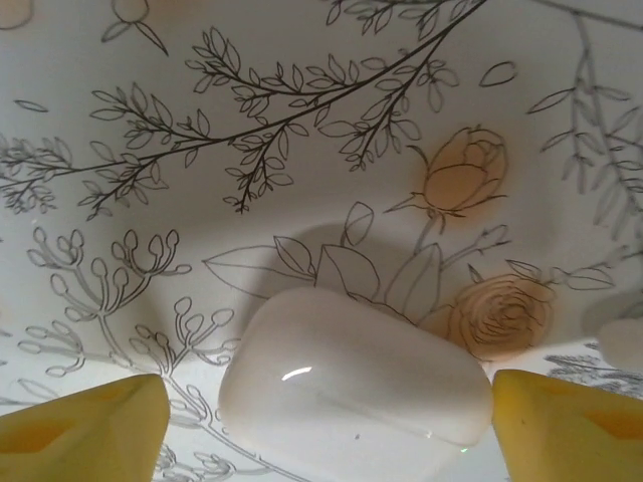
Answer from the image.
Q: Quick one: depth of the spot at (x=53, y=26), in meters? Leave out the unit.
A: 0.071
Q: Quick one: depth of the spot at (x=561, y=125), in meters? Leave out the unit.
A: 0.079
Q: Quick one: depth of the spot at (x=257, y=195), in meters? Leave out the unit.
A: 0.084
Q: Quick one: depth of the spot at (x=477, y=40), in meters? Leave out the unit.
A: 0.073
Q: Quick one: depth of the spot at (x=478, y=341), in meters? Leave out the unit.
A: 0.100
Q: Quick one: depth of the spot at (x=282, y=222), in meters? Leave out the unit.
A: 0.087
